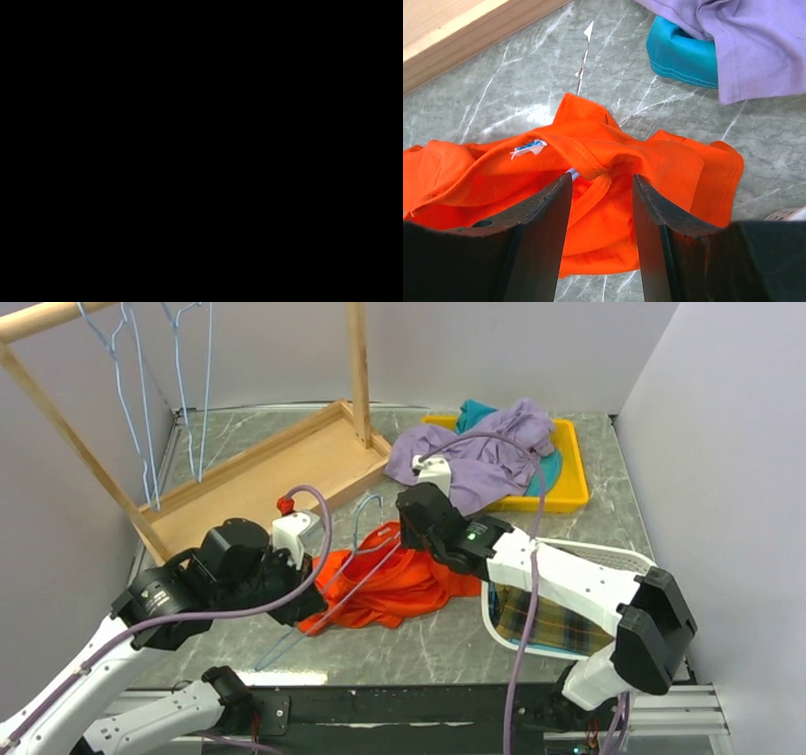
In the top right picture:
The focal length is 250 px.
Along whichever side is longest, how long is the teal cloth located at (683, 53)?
approximately 8.0 centimetres

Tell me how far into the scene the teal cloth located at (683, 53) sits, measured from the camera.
approximately 23.9 centimetres

